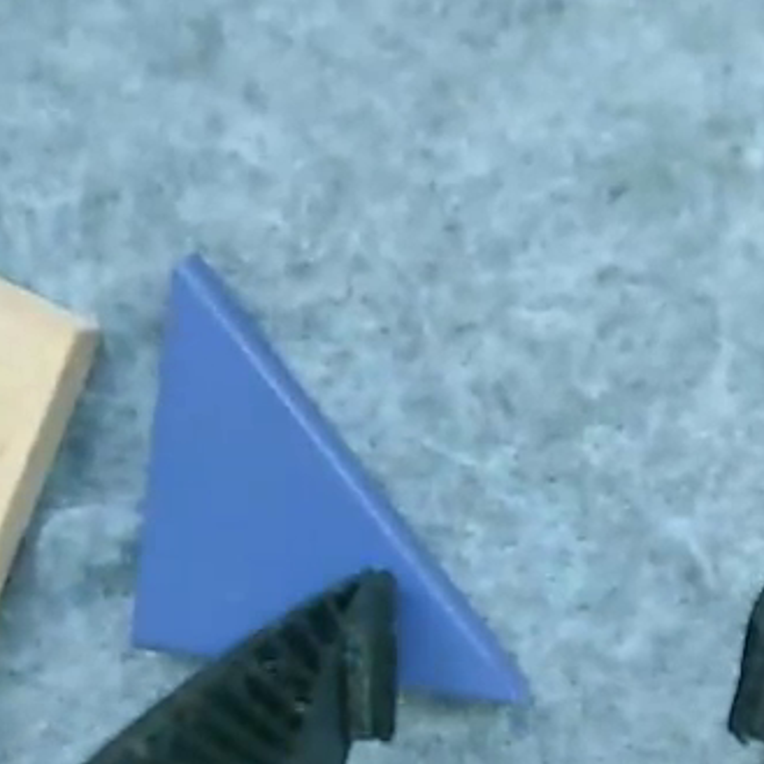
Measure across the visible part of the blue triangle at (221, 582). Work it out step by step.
Physical size ≈ 3.6 cm
Endpoints: (138, 646), (365, 473)
Size in the image = √((365 - 138)² + (646 - 473)²) = 285 px
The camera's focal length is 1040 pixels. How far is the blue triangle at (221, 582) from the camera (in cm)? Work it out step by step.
Depth = focal length × physical size / size in the image = 1040 × 3.6 / 285 = 13.1 cm
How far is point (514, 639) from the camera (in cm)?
13.3
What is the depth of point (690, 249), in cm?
12.6
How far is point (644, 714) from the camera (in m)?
0.134
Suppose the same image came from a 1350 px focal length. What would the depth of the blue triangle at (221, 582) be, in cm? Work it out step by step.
Depth = focal length × physical size / size in the image = 1350 × 3.6 / 285 = 17.1 cm
